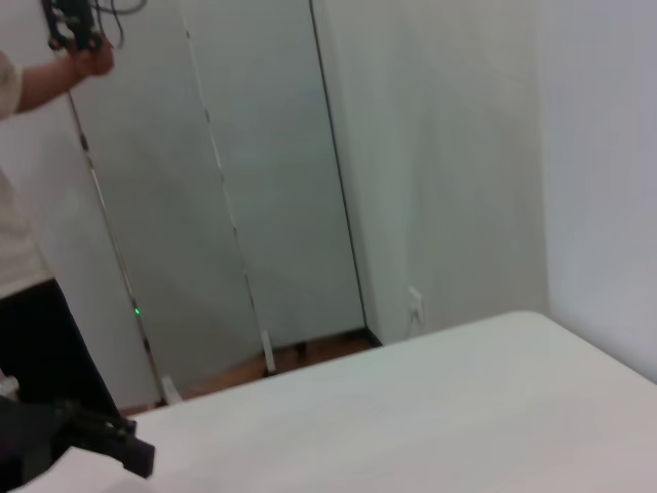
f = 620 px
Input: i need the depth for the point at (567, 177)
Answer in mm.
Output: 609 mm
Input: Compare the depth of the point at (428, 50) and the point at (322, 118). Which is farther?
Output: the point at (322, 118)
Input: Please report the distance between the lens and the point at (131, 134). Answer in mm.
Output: 1644 mm
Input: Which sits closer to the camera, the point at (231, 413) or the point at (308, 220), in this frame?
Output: the point at (231, 413)
